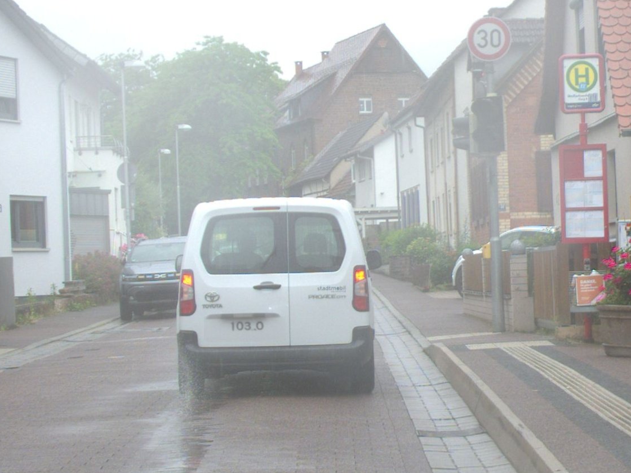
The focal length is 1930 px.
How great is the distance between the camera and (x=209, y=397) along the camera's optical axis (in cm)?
1667

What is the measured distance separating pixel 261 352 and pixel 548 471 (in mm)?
5951

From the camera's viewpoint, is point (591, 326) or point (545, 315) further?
point (545, 315)

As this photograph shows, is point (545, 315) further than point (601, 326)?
Yes

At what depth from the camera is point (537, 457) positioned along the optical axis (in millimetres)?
11594

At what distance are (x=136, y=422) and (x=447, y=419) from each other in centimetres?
246

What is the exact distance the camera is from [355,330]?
16.6 meters

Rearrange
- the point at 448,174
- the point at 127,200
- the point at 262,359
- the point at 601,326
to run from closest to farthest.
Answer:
the point at 262,359, the point at 601,326, the point at 127,200, the point at 448,174

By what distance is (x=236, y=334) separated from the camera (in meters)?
16.7

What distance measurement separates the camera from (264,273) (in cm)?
1666

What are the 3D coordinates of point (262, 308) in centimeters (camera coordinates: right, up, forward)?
(-45, -61, 1662)

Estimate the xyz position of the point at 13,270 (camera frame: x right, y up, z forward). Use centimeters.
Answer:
(-554, -62, 3560)

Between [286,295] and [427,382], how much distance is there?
8.90 ft

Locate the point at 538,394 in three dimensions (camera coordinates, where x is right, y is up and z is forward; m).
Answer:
(1.71, -1.20, 14.71)

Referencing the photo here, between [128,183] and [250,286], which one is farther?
[128,183]

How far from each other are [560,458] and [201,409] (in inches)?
224

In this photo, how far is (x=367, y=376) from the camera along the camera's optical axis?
17149mm

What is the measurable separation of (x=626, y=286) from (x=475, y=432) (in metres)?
4.24

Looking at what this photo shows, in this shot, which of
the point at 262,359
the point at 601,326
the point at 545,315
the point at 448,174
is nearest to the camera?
the point at 262,359

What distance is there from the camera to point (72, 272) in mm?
45129

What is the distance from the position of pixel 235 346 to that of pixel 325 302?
87cm

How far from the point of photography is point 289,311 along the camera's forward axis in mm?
16593

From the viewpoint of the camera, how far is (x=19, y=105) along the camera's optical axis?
44195 millimetres
